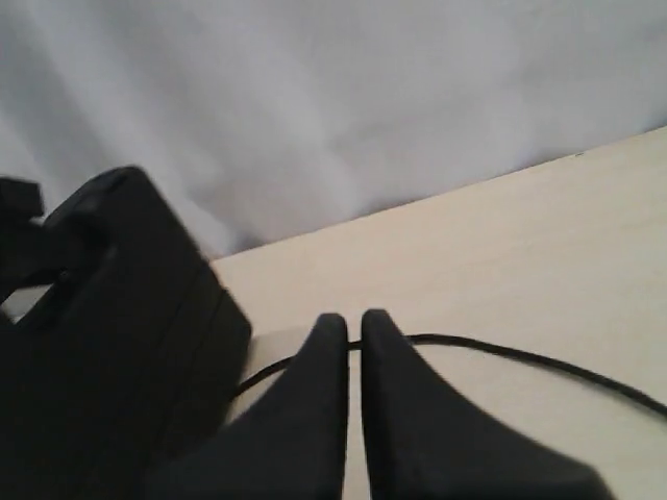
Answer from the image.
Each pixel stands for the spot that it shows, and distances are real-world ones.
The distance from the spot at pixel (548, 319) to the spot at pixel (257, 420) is 0.38m.
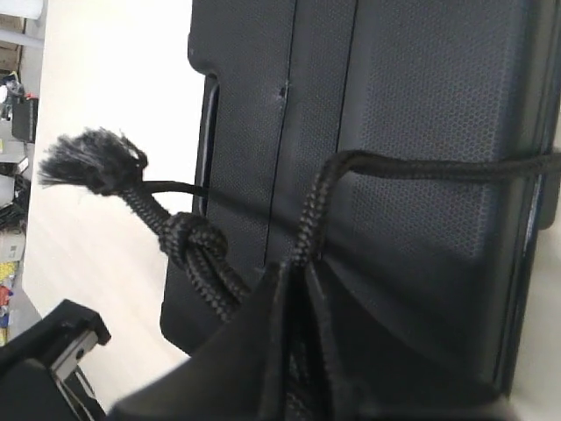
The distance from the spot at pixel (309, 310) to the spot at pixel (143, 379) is 0.41m.
